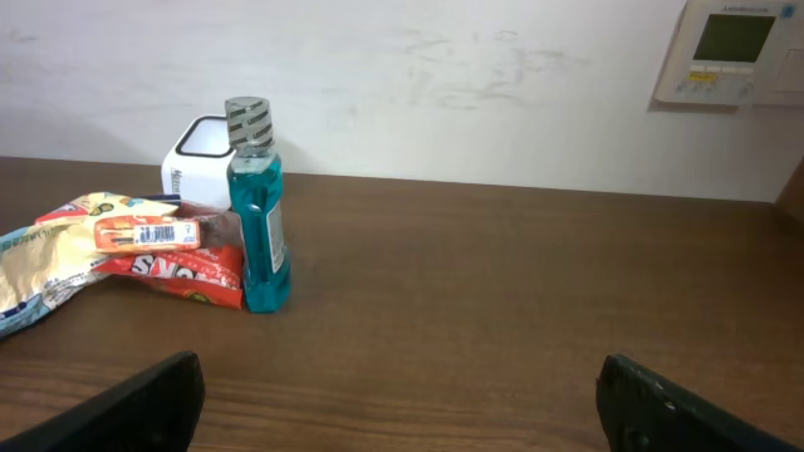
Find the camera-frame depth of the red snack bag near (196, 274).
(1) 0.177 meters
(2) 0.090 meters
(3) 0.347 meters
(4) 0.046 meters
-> (3) 0.347 meters
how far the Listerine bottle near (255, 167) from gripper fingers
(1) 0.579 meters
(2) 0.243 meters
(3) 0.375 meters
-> (2) 0.243 meters
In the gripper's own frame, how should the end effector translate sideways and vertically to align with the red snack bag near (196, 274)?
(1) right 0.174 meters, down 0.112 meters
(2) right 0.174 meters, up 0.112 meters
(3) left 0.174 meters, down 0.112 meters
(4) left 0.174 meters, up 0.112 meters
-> (3) left 0.174 meters, down 0.112 meters
